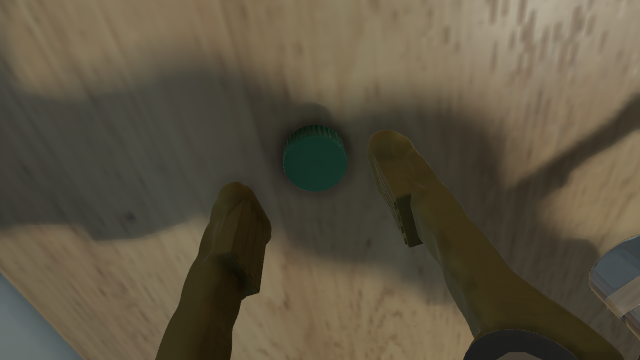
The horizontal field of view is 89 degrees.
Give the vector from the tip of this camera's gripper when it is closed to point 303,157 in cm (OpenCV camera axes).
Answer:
(-0.6, -1.4, 1.7)

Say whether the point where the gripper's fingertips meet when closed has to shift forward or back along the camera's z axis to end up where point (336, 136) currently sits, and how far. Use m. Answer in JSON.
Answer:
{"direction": "forward", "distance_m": 0.020}

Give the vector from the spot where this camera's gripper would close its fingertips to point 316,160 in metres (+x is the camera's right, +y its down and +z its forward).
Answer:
(0.000, -0.013, 0.018)

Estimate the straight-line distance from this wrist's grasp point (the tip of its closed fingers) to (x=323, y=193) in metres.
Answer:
0.045

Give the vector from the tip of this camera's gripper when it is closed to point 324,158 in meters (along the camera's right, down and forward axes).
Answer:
(0.004, -0.014, 0.018)

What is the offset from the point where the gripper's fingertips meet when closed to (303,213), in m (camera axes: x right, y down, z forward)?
(-0.008, 0.016, 0.051)

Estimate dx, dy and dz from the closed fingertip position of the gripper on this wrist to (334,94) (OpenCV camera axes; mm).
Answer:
(9, -44, 17)

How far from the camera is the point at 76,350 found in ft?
0.778

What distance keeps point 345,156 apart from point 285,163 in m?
0.029

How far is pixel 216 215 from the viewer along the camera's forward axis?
0.404 ft

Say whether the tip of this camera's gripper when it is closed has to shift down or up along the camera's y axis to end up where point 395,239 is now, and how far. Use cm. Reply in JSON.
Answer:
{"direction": "down", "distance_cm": 3.3}

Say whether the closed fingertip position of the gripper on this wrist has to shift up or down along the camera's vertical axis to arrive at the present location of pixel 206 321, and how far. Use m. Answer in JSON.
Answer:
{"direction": "down", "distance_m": 0.034}

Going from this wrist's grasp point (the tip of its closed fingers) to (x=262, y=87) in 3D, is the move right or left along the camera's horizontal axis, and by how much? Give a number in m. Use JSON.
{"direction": "left", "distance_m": 0.025}

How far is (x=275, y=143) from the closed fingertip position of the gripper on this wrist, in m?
0.041

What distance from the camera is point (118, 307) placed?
0.712ft

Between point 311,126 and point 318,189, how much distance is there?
0.031 meters

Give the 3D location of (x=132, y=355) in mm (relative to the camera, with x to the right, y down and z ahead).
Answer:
(-140, 131, 244)

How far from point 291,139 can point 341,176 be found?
0.099 feet

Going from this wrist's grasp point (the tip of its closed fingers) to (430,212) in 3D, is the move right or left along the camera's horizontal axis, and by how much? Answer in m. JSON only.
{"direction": "right", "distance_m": 0.032}

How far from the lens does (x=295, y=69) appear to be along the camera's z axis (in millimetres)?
146
